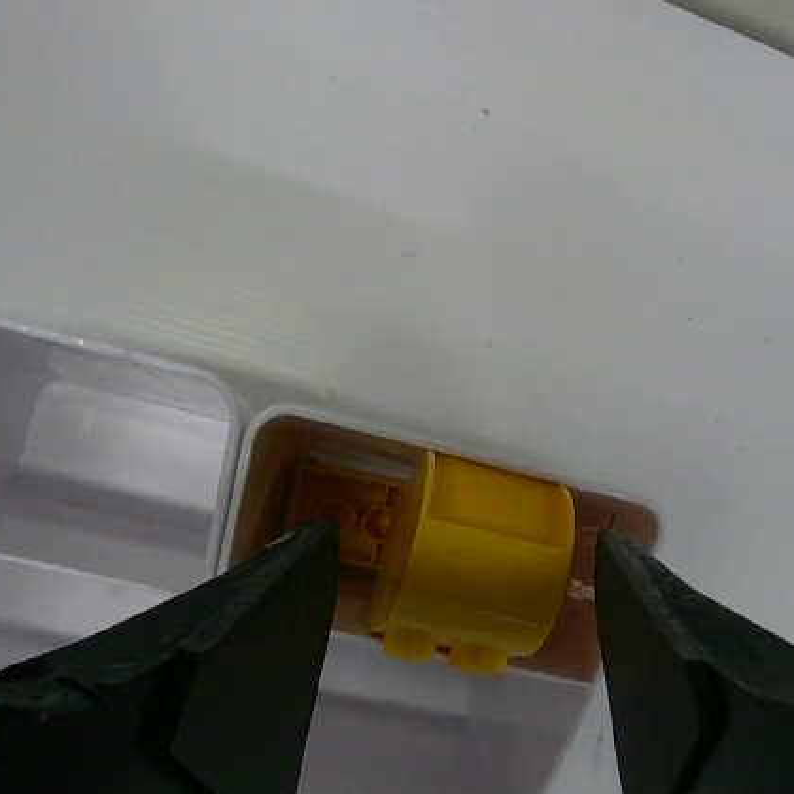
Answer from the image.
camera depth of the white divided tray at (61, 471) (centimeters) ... 26.3
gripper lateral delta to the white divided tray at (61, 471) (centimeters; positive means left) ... 14.8
